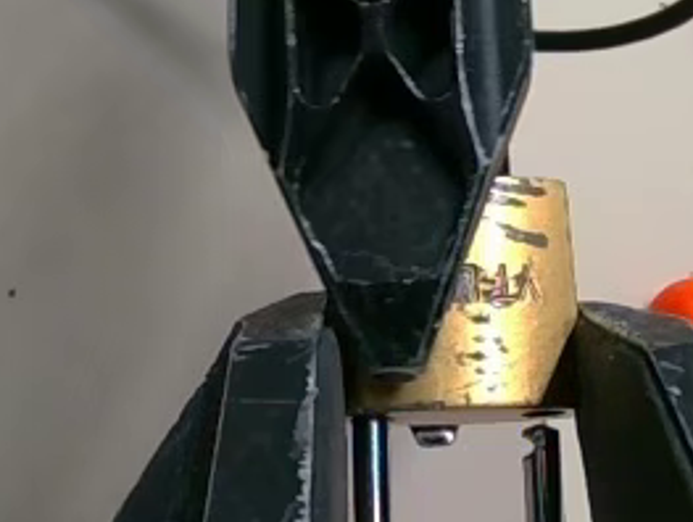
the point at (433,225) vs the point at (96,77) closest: the point at (433,225)
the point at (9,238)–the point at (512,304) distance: 13.9 centimeters
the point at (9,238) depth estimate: 21.3 centimeters
